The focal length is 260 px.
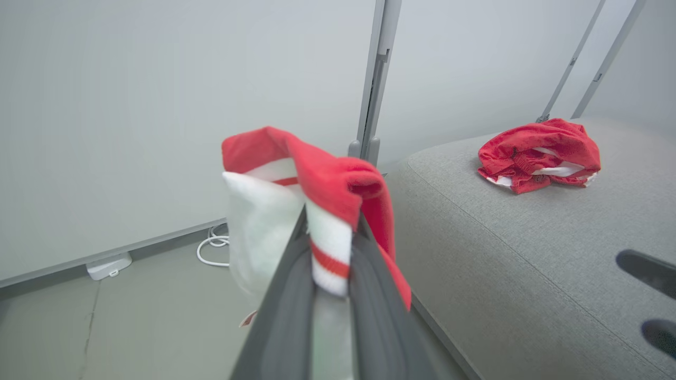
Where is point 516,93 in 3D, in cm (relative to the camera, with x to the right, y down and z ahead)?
(74.0, -36.7, 105.8)

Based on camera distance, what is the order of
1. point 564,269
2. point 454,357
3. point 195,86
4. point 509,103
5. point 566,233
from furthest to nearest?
point 509,103, point 195,86, point 454,357, point 566,233, point 564,269

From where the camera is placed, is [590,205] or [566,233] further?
[590,205]

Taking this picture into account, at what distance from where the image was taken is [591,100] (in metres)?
1.100

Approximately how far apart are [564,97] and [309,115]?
49.72 inches

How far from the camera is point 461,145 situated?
1.915 ft

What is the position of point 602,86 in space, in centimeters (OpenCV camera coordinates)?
(112.1, -40.4, 104.8)

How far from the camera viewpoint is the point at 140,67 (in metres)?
0.453

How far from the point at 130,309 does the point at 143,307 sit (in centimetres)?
2.9

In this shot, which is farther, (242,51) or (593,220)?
(242,51)

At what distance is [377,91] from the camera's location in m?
0.739

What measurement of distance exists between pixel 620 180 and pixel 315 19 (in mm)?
681

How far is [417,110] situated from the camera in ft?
2.799

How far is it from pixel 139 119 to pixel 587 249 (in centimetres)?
77.0

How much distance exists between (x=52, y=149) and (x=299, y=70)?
504 mm

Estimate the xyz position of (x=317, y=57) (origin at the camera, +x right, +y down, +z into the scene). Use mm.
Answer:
(-50, -290, 602)

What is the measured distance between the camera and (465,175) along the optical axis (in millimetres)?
471

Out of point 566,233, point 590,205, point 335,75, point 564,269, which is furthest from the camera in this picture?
point 335,75

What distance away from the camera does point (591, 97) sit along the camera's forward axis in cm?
109.7

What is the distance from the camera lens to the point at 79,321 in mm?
536

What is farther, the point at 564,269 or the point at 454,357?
the point at 454,357

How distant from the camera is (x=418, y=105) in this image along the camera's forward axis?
84.1 centimetres

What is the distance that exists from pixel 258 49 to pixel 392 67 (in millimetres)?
365
